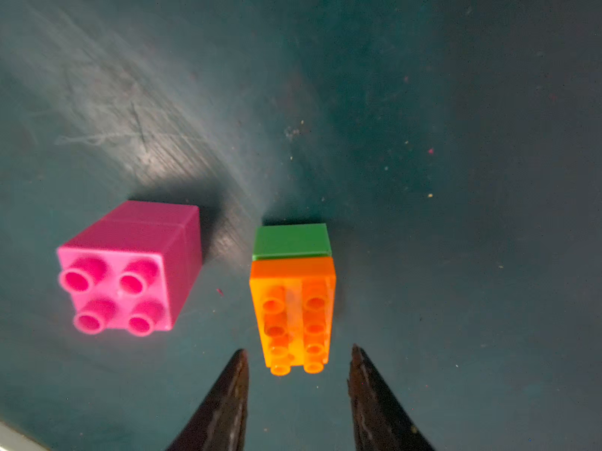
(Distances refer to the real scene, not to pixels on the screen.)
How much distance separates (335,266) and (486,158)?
0.085 m

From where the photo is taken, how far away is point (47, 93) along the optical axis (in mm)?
92

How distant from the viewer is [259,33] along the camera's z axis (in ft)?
0.304

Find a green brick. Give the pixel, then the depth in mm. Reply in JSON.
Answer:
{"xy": [292, 241], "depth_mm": 111}

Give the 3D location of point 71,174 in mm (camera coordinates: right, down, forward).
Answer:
(-100, -21, 105)

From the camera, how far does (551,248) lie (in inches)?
5.84

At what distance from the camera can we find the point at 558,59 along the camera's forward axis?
0.355ft

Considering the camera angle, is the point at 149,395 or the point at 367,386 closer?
the point at 367,386

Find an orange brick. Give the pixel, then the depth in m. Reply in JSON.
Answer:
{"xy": [293, 312], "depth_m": 0.104}

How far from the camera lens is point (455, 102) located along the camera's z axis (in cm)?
11.1

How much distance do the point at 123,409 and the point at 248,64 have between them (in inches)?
8.57

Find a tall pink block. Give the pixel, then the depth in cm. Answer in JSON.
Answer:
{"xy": [129, 266], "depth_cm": 8.0}

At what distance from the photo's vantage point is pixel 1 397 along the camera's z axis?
0.154 meters

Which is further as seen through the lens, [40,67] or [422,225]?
[422,225]

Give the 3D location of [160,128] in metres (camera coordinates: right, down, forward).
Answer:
(-0.058, -0.037, 0.101)

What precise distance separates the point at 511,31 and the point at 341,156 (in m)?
0.078

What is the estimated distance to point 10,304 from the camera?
0.127 metres

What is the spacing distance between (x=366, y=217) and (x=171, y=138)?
9.5 centimetres

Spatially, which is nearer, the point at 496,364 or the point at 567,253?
the point at 567,253

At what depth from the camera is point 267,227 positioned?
0.119 metres
